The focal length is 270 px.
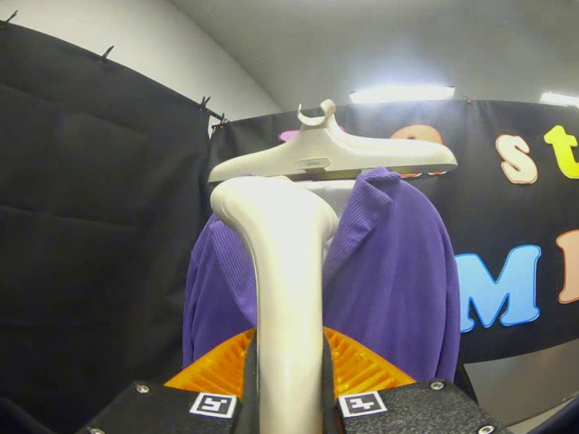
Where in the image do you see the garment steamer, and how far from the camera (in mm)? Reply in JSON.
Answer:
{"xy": [287, 315], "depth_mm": 116}

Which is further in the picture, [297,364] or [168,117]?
[168,117]

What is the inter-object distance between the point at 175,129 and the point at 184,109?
15.4 centimetres

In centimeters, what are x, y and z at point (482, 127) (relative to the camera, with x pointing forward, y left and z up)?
(81.6, -78.2, 41.1)

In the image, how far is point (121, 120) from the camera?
30.01 inches

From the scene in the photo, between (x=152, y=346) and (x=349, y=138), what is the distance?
88.9 cm

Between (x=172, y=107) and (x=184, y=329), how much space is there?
1065mm

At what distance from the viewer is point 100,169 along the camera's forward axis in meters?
0.680

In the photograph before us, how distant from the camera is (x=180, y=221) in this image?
3.113ft

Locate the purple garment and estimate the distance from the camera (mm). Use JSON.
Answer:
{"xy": [392, 275], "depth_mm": 266}

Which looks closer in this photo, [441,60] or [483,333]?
[483,333]

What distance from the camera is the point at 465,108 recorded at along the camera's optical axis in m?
0.869

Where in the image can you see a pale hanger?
(329, 151)

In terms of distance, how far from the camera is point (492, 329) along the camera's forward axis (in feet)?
1.970

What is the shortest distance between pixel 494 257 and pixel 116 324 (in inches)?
48.57

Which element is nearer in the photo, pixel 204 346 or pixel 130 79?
pixel 204 346

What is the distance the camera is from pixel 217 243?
303mm

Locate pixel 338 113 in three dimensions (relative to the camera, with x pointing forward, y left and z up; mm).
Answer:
(1043, -210, 503)

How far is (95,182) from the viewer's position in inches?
26.03

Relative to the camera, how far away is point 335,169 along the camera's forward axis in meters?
0.352
